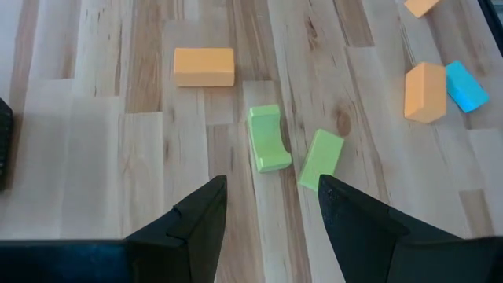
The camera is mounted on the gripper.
Question: Hauling the teal block at (467, 93) over to the small yellow-green cuboid block at (273, 158), which side of the teal block at (467, 93) is the trailing side, left or right?
Answer: right

Question: Which of the two gets the larger horizontal pixel coordinate, the teal block at (467, 93) or the orange block at (203, 67)?
Answer: the teal block

Question: Ranking the objects by how close they appear to the image's bottom edge, closest first, does the small yellow-green cuboid block at (273, 158) rank above the orange block at (203, 67)?
Answer: yes

